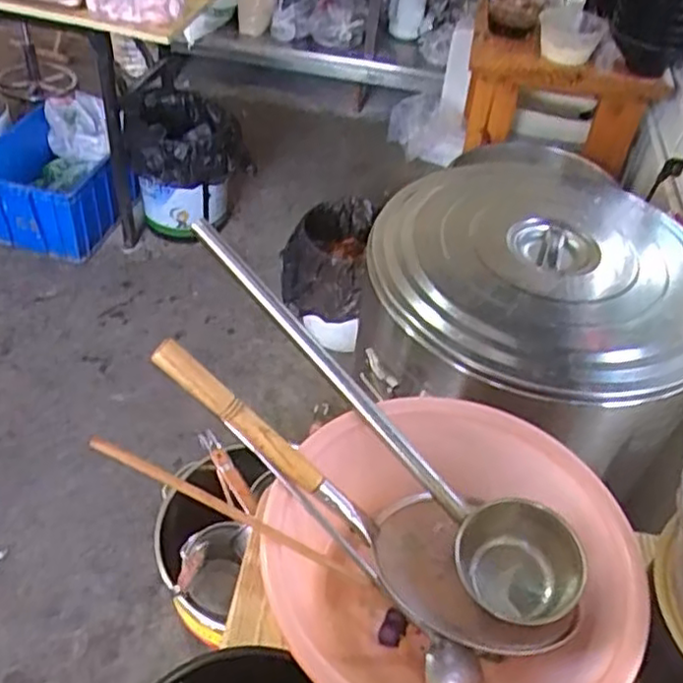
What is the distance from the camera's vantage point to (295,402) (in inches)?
77.68

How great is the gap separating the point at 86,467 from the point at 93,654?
0.442m

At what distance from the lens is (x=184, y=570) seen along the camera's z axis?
111.4 cm

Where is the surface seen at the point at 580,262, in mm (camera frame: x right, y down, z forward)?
(354, -118, 1041)

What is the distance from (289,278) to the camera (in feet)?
7.301

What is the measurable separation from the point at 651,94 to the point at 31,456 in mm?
1866

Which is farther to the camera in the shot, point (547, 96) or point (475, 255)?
point (547, 96)

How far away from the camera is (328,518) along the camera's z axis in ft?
2.327

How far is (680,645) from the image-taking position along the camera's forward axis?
0.602m

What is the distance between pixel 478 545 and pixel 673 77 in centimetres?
150.0

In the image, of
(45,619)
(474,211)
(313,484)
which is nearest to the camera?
(313,484)

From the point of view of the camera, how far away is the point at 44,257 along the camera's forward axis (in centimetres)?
224.5

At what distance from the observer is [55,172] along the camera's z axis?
8.317 feet

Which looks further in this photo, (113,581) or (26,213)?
(26,213)

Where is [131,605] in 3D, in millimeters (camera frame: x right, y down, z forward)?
(-443, 557, 1479)

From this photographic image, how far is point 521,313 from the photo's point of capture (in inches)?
37.64

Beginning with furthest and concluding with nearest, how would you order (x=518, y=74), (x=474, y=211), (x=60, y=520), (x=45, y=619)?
1. (x=518, y=74)
2. (x=60, y=520)
3. (x=45, y=619)
4. (x=474, y=211)

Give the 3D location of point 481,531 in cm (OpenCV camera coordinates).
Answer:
(15.1, 20.5, 75.4)

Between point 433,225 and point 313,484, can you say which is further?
point 433,225

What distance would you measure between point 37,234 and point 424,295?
1.684m

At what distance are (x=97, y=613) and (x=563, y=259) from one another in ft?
3.826

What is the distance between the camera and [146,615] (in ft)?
4.856

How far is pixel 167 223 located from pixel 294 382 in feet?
2.646
